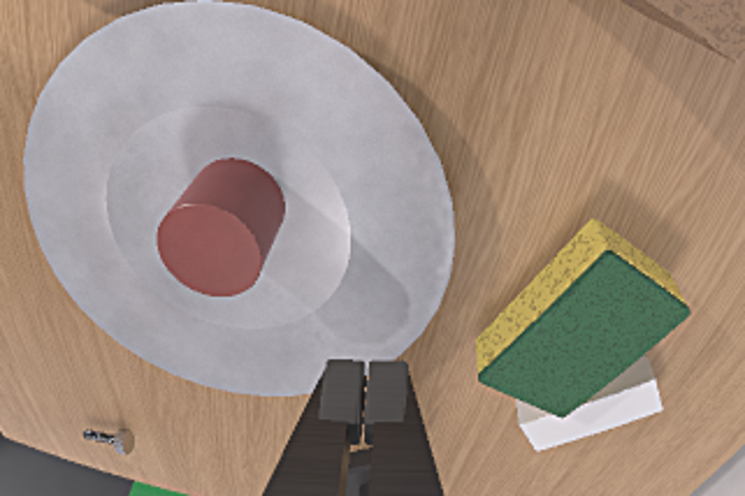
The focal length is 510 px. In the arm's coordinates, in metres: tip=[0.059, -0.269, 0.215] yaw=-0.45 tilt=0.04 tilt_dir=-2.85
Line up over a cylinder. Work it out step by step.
Cylinder: pixel (221, 228)
Spot straight below the gripper: (398, 145)
Error right in the picture ≈ -0.077 m
Error up in the picture ≈ -0.023 m
Picture right, in the arm's axes = (cos(yaw), sin(yaw)) = (cos(-0.45), sin(-0.45)) = (0.900, -0.435)
Picture up, in the arm's axes = (-sin(yaw), cos(yaw)) = (0.435, 0.900)
Move = error right * picture right + error up * picture up = -0.077 * (0.900, -0.435) + (-0.023) * (0.435, 0.900) = (-0.079, 0.013) m
Target = tip + move = (0.059, -0.269) + (-0.079, 0.013) = (-0.020, -0.256) m
Length of the move = sqrt((-0.079)^2 + 0.013^2) = 0.080 m
Lined up to begin with (within 0.02 m)? 0.080 >= 0.02, so no
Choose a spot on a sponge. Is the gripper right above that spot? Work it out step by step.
Sponge: pixel (579, 323)
Spot straight below the gripper: (398, 145)
Error right in the picture ≈ 0.097 m
Error up in the picture ≈ -0.086 m
Picture right, in the arm's axes = (cos(yaw), sin(yaw)) = (cos(-0.45), sin(-0.45)) = (0.900, -0.435)
Picture up, in the arm's axes = (-sin(yaw), cos(yaw)) = (0.435, 0.900)
Move = error right * picture right + error up * picture up = 0.097 * (0.900, -0.435) + (-0.086) * (0.435, 0.900) = (0.050, -0.120) m
Target = tip + move = (0.059, -0.269) + (0.050, -0.120) = (0.109, -0.389) m
Length of the move = sqrt(0.050^2 + (-0.120)^2) = 0.130 m
Lined up (within 0.02 m)? 0.130 >= 0.02, so no
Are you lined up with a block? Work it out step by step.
Block: pixel (597, 413)
Spot straight below the gripper: (398, 145)
Error right in the picture ≈ 0.139 m
Error up in the picture ≈ -0.184 m
Picture right, in the arm's axes = (cos(yaw), sin(yaw)) = (cos(-0.45), sin(-0.45)) = (0.900, -0.435)
Picture up, in the arm's axes = (-sin(yaw), cos(yaw)) = (0.435, 0.900)
Move = error right * picture right + error up * picture up = 0.139 * (0.900, -0.435) + (-0.184) * (0.435, 0.900) = (0.045, -0.226) m
Target = tip + move = (0.059, -0.269) + (0.045, -0.226) = (0.104, -0.495) m
Length of the move = sqrt(0.045^2 + (-0.226)^2) = 0.230 m
Lined up (within 0.02 m)? 0.230 >= 0.02, so no
